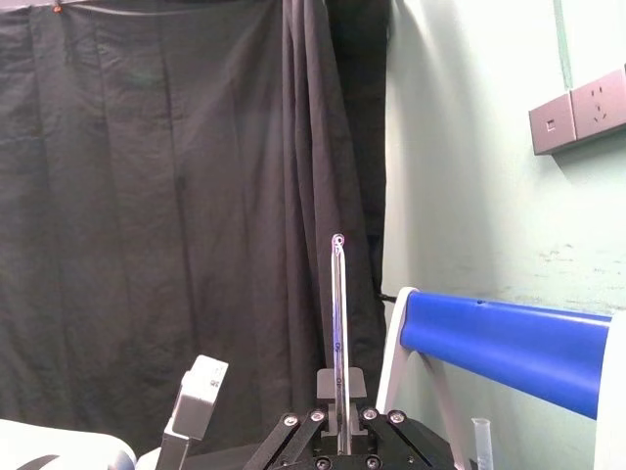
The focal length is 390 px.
### Does point (62, 385) or point (510, 346) sit farther from the camera?
point (62, 385)

### Does point (240, 113) or point (550, 123) sit farther from the camera?
point (240, 113)

### the depth at point (2, 138)? No need to be exact.
about 113 cm

### Point (452, 226) — depth? No need to be exact.
about 103 cm

### How far is point (510, 346) from point (452, 226)? No need to be exact.
about 73 cm

